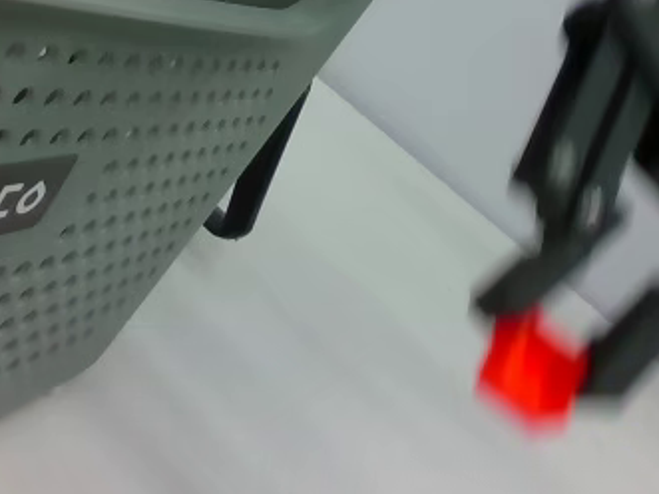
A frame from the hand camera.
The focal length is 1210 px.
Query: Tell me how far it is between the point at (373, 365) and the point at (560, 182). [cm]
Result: 33.5
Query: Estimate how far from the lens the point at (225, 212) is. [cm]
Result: 54.2
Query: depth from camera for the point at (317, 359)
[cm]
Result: 55.5
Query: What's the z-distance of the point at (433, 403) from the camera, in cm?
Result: 59.7
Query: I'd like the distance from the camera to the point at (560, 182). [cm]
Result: 26.1
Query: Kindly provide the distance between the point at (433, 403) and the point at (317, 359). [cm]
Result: 7.4
